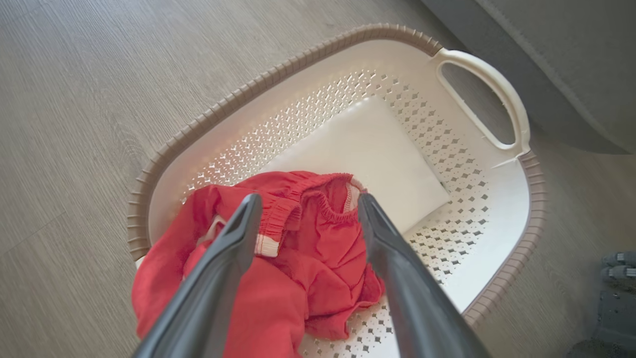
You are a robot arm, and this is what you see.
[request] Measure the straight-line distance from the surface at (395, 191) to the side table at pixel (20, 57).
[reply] I can't tell, because I don't see any side table.
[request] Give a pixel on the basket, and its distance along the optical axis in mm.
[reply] (348, 38), 203 mm
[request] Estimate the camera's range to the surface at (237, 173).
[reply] Roughly 242 mm.
